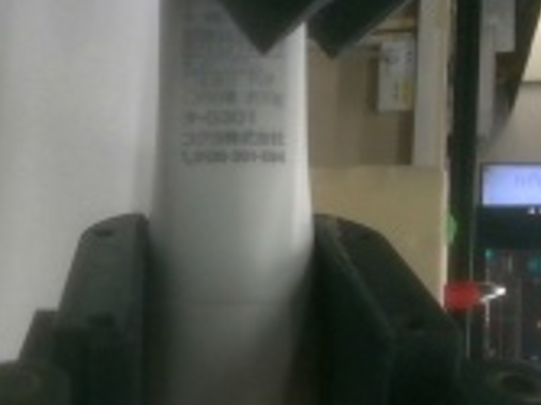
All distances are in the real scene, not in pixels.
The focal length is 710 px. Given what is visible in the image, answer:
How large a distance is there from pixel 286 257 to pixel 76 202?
157 mm

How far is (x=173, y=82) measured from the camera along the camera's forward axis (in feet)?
0.27

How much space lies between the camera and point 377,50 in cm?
162.5

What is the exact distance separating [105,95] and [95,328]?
19.3 cm

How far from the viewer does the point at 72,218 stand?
22.4 cm

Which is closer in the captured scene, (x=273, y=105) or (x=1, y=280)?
(x=273, y=105)

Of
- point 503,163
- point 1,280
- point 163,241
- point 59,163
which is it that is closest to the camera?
point 163,241

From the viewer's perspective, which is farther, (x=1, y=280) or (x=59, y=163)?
(x=59, y=163)

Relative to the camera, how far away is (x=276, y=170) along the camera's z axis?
0.08 meters

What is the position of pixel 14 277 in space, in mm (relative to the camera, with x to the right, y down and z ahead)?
(-73, 21, 191)

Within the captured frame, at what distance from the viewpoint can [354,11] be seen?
13.5cm

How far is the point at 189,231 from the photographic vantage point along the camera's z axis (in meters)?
0.08

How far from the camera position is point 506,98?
4.16 metres

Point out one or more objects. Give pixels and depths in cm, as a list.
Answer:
- stick [231,108]: 8.2 cm

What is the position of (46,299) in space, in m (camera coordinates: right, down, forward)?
(-0.069, 0.030, 0.208)

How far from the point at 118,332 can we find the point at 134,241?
2.3 cm

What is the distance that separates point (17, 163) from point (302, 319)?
13.5cm

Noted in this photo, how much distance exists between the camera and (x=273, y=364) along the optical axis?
0.08 m
